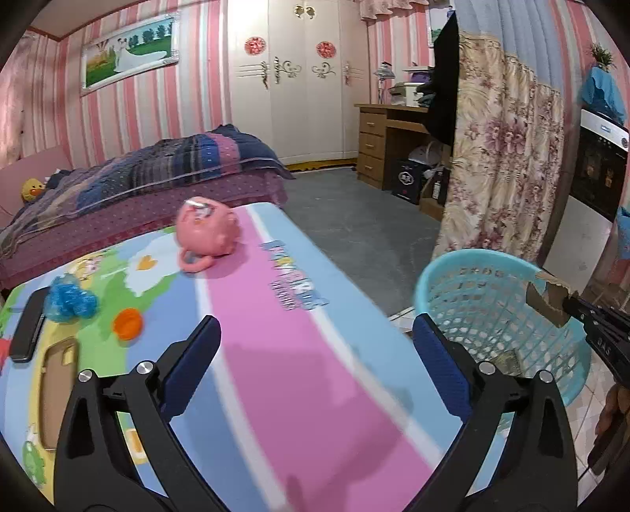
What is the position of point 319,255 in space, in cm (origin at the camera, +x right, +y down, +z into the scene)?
(0.7, 0.6, 32.5)

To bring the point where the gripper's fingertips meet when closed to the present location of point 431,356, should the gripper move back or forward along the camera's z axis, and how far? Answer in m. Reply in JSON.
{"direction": "back", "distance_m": 0.043}

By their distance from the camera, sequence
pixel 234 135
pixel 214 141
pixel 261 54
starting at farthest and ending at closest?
pixel 261 54 > pixel 234 135 > pixel 214 141

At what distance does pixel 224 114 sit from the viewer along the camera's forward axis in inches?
94.62

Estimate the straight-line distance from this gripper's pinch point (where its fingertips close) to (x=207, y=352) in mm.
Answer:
61

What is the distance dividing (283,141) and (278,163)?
1.486 meters

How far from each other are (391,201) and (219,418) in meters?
1.848

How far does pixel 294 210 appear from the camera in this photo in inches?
65.12

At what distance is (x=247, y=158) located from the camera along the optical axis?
966mm

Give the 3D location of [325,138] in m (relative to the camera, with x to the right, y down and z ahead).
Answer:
(0.118, -1.226, 2.467)

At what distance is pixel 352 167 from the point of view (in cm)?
259.6

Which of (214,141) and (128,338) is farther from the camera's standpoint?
(214,141)

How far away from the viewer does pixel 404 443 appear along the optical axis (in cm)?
12.3

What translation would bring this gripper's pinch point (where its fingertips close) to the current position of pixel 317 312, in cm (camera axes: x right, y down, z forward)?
(0.2, 2.6, 10.5)

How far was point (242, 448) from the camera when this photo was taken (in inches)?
4.89

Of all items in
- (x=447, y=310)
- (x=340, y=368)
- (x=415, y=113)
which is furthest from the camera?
(x=415, y=113)

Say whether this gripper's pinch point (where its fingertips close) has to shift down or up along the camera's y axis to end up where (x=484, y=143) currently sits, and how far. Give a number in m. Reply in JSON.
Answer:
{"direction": "up", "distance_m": 0.332}

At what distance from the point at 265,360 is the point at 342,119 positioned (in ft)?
8.988

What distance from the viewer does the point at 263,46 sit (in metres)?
1.697

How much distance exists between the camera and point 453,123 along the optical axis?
1021mm

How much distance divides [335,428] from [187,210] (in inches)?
11.53

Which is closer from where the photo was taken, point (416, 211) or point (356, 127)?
point (416, 211)

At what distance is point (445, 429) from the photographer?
0.125 meters

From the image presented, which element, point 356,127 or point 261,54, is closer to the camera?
point 261,54

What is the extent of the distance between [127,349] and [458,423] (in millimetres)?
312

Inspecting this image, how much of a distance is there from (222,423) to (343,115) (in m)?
2.809

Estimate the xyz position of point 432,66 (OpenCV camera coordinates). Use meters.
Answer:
(1.059, -1.655, 1.523)
